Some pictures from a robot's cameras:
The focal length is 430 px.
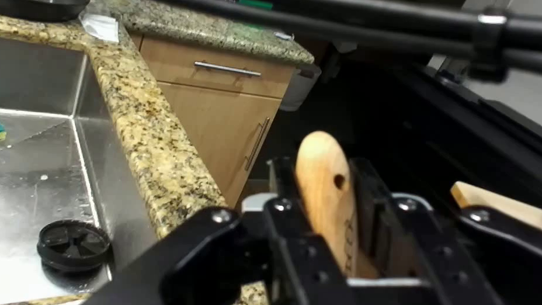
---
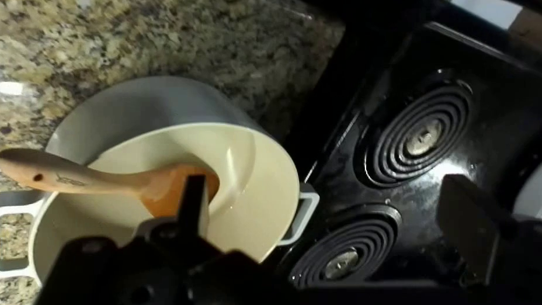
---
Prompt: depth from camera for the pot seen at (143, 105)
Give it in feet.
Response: Depth: 1.1 feet.

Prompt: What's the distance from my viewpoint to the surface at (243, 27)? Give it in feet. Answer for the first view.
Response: Estimated at 4.0 feet.

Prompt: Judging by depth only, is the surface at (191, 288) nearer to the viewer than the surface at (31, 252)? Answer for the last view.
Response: Yes.

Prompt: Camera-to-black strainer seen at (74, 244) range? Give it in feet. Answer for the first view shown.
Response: The depth is 1.7 feet.

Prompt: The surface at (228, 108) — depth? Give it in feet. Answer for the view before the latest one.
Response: The surface at (228, 108) sits about 4.1 feet away.

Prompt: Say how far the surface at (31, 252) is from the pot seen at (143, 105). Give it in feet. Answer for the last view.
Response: Around 0.5 feet.

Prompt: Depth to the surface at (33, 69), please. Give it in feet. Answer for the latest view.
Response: About 1.1 feet from the camera.

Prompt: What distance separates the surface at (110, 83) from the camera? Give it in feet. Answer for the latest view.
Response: The camera is 1.3 feet from the surface at (110, 83).

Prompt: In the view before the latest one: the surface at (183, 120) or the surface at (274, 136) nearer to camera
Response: The surface at (183, 120) is closer to the camera.

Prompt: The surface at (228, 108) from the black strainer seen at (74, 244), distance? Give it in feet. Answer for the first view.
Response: About 2.5 feet, straight-line.

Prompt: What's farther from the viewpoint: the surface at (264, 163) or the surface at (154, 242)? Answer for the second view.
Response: I think the surface at (264, 163).

